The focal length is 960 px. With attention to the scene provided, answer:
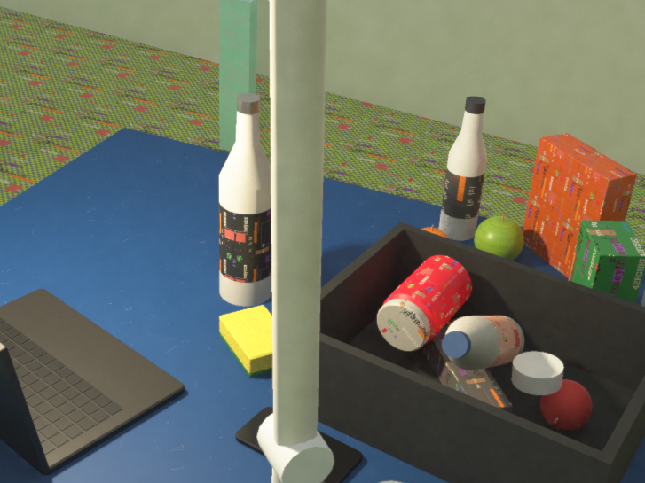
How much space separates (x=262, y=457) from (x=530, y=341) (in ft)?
1.362

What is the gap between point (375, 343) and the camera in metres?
1.299

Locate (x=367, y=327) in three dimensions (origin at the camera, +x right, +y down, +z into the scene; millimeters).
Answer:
(63, 119, 1329)

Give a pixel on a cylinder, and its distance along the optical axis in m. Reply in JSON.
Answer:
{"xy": [537, 373], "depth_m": 1.130}

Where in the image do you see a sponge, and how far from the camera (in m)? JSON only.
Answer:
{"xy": [249, 338], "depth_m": 1.244}

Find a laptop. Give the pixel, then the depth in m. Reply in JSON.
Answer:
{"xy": [58, 380], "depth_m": 1.183}

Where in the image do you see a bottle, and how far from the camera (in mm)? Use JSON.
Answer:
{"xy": [246, 213], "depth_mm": 1284}

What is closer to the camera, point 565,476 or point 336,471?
point 565,476

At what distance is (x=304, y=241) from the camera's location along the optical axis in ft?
2.519

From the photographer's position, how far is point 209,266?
144.6cm

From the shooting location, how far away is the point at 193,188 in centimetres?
165.4

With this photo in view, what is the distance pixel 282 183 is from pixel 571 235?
0.809 meters

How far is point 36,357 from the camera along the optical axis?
1.219 meters

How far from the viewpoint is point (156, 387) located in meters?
1.183

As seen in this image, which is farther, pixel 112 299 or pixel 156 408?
pixel 112 299

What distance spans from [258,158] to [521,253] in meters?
0.493

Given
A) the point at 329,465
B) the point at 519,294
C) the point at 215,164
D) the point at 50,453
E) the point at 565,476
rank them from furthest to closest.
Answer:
the point at 215,164 → the point at 519,294 → the point at 50,453 → the point at 565,476 → the point at 329,465

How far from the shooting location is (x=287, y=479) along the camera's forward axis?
886 mm

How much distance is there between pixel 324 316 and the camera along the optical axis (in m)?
1.199

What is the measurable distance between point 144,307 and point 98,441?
280 mm

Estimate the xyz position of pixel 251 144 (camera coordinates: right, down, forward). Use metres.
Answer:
(-0.093, -0.126, 1.257)
